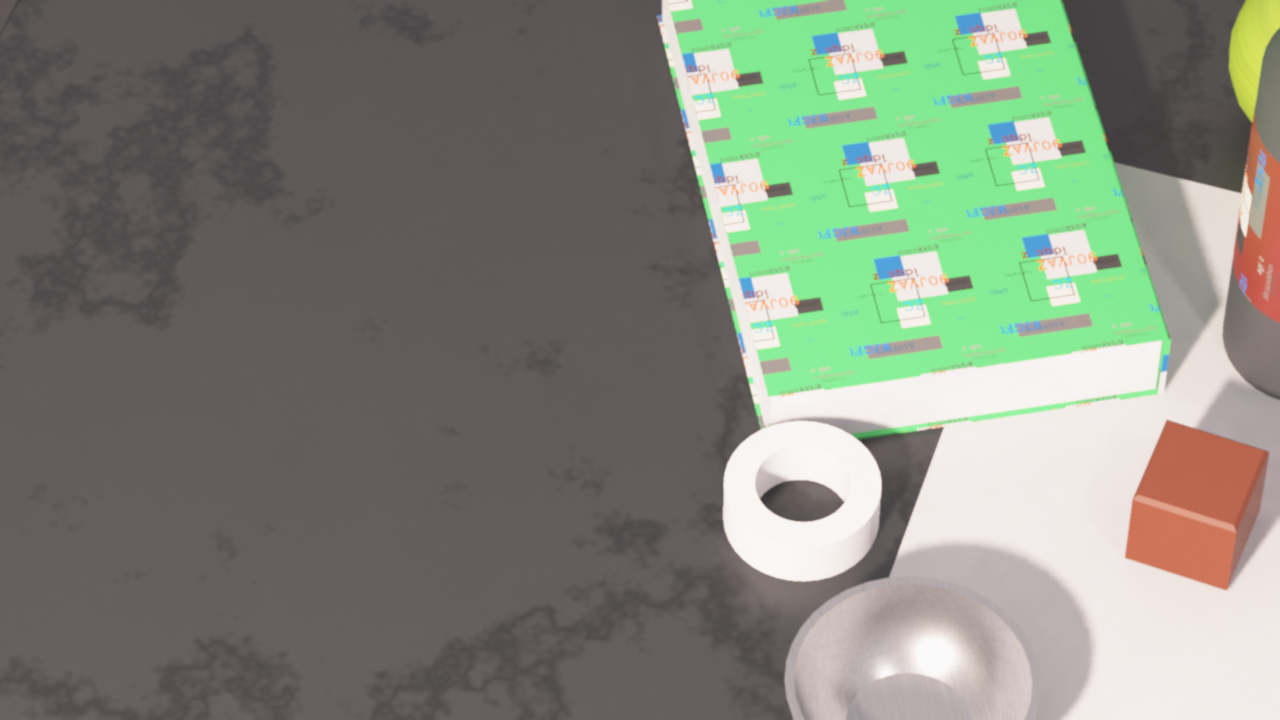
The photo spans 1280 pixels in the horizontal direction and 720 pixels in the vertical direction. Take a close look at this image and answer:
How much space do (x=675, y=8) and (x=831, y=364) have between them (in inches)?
6.67

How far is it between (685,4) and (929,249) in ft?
0.461

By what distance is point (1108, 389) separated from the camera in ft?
5.441

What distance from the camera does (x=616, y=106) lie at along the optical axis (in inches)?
68.67

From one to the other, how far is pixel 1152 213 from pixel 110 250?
367 millimetres

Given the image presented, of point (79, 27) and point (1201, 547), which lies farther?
point (79, 27)

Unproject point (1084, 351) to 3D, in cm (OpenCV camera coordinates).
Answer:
(15.0, -0.3, 163.5)

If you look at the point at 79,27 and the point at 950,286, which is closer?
the point at 950,286

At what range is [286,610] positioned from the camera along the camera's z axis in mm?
1608

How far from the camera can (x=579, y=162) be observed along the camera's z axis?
1728 mm

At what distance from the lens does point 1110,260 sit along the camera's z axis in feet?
5.444

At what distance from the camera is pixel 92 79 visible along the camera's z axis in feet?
5.751

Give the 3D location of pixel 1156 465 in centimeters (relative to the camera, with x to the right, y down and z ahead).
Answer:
(17.0, 3.5, 159.9)

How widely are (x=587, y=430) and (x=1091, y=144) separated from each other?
0.205 m

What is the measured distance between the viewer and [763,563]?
1.613 meters

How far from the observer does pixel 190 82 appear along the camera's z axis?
68.97 inches

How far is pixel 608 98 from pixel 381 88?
3.23 inches

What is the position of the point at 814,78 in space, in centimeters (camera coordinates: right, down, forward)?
(6.2, -9.9, 171.1)

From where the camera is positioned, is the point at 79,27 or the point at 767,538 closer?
the point at 767,538

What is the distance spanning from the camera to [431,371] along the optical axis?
1.670 m
